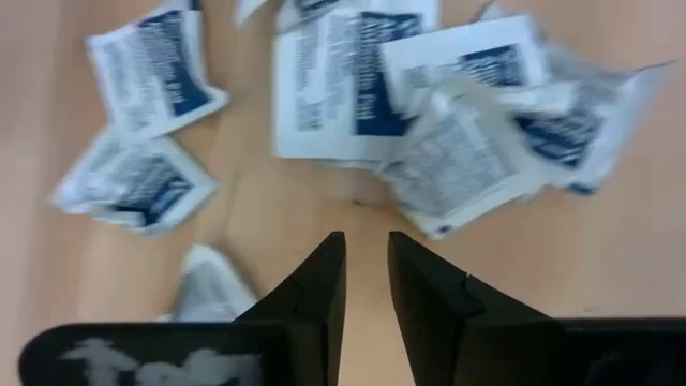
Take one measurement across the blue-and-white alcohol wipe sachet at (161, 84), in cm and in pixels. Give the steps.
Actual size ≈ 4.3 cm
Endpoints: (141, 20), (175, 129)
Apparent size = √((175 - 141)² + (129 - 20)²) = 114 px
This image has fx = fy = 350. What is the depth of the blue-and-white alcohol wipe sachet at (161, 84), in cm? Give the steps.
Depth = focal length × actual size / apparent size = 350 × 4.3 / 114 = 13.2 cm
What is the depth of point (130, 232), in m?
0.138
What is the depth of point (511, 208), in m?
0.116
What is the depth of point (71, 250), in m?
0.143
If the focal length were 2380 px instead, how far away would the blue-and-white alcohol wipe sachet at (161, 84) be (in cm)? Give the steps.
Depth = focal length × actual size / apparent size = 2380 × 4.3 / 114 = 89.8 cm
